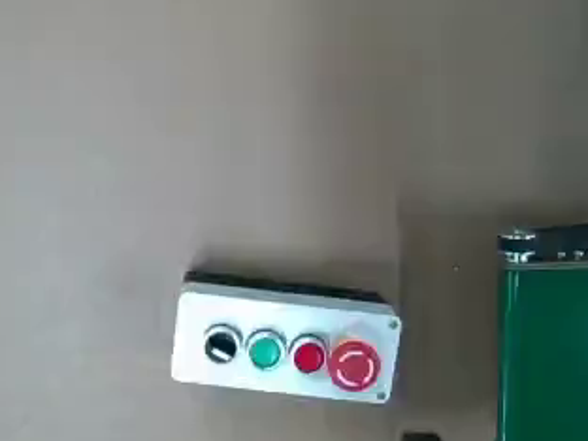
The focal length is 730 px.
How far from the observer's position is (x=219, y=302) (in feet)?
1.809

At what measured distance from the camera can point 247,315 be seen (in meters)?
0.554

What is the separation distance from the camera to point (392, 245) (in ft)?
2.048

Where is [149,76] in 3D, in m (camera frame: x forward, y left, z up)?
(0.581, 0.117, 0.116)

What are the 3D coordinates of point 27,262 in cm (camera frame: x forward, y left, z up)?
(59.7, 22.4, -3.6)

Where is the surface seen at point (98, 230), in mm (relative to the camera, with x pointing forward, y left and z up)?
(598, 163, -9)

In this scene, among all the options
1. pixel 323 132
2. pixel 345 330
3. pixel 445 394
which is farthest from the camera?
pixel 445 394

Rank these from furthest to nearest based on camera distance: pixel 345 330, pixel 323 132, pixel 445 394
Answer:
pixel 445 394
pixel 323 132
pixel 345 330

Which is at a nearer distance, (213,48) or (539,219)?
(213,48)

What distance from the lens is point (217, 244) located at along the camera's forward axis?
24.00 inches

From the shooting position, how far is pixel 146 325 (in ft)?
2.021

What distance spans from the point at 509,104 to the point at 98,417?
1.431ft

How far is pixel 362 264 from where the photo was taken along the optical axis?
62.4 centimetres

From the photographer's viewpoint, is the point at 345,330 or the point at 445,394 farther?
the point at 445,394

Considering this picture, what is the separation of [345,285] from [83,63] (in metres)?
0.284

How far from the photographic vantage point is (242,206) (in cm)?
60.6

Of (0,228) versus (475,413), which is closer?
(0,228)

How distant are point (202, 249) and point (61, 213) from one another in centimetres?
12.1

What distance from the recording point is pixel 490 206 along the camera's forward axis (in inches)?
24.66

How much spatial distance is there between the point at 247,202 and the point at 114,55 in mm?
161

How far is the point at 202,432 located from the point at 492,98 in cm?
37.4

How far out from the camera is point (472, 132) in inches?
24.18

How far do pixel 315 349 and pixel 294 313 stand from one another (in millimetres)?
31
